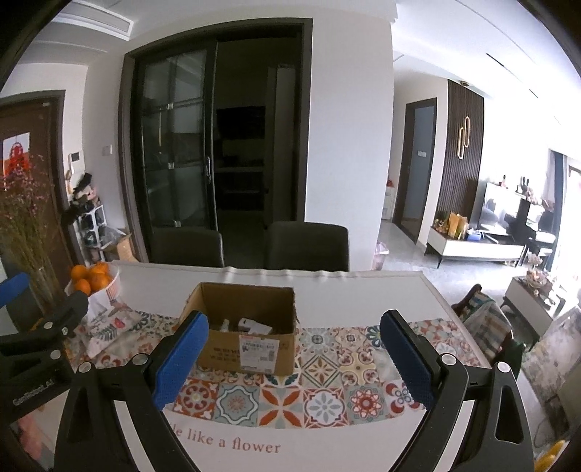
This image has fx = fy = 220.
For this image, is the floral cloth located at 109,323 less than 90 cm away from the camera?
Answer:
Yes.
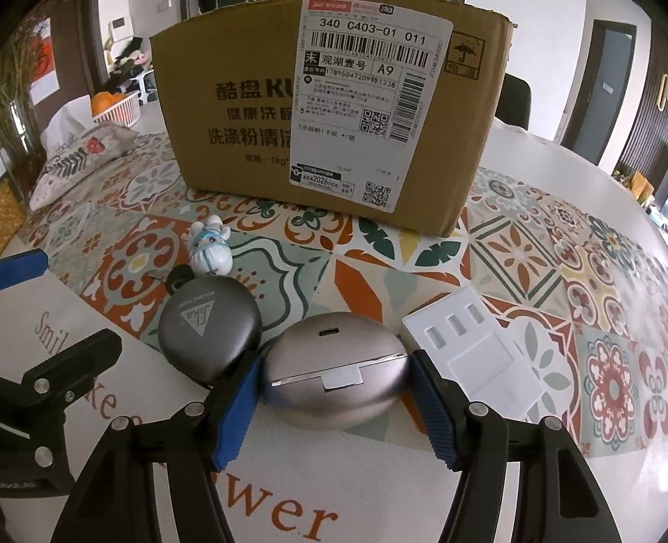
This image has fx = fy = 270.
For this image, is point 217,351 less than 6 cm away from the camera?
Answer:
No.
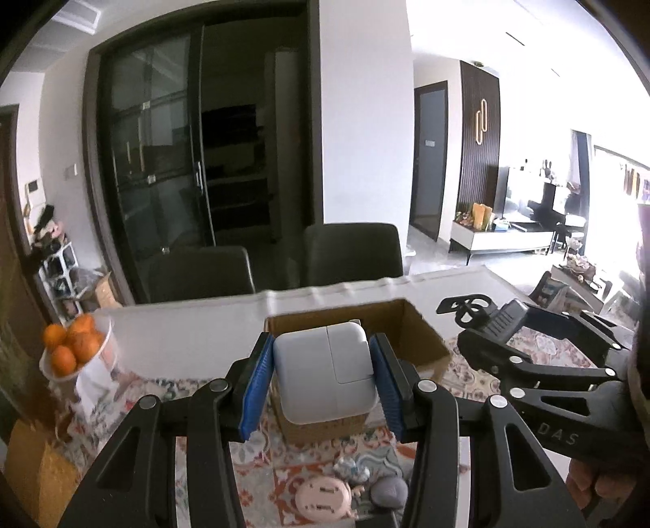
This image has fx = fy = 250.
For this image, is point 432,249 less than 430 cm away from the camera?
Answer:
Yes.
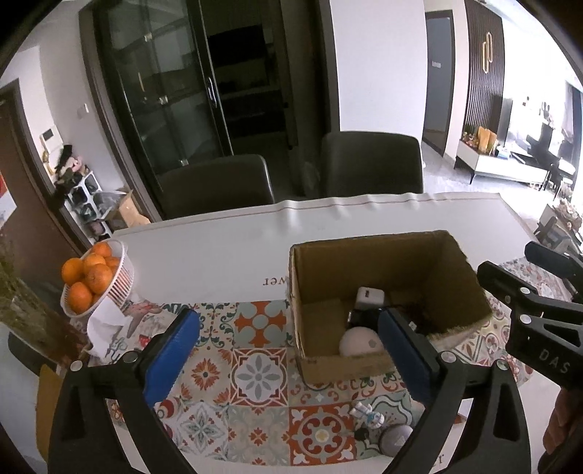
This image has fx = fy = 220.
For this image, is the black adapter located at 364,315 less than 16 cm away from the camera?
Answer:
No.
